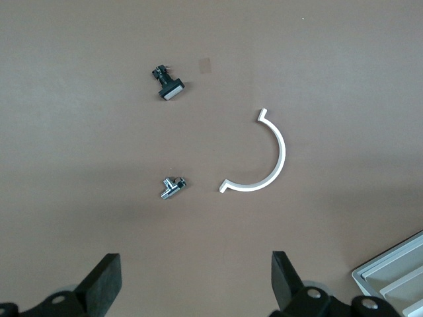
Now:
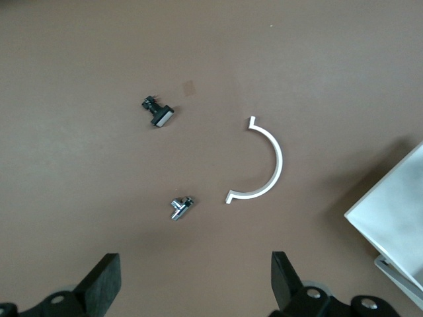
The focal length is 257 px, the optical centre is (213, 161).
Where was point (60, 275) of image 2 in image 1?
[33, 233]
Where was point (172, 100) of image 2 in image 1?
[184, 75]
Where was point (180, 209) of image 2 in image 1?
[171, 188]
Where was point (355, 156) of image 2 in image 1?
[356, 170]
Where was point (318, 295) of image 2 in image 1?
on the gripper
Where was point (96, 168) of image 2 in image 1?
[90, 130]
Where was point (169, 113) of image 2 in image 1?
[179, 87]
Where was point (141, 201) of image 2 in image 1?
[132, 173]
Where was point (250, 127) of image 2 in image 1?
[260, 119]
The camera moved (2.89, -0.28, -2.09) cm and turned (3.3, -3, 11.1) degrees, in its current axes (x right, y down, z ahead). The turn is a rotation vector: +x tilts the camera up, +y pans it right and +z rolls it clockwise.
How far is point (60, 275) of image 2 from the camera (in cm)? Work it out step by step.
Match in image 1: (33, 233)
Lens distortion: small
With the camera's turn undone = (33, 233) rotated by (-3.3, 3, -11.1) degrees = (67, 278)
Shift in x = 67 - 60 = 7 px, too small to triangulate
Depth by eye: about 60.6 cm
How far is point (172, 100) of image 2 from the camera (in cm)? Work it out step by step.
Match in image 1: (184, 75)
Lens distortion: small
With the camera's turn undone = (184, 75) rotated by (-3.3, 3, -11.1) degrees = (184, 97)
Shift in x = 184 - 172 = 12 px
Pixels from centre = 184 - 213 = -29 px
Depth = (focal length * move right - pixels from centre * move ahead) / shift = (257 * 2.89 - (-29) * (-2.09)) / 12 = (742.73 - 60.61) / 12 = 682.12 / 12 = 56.8 cm
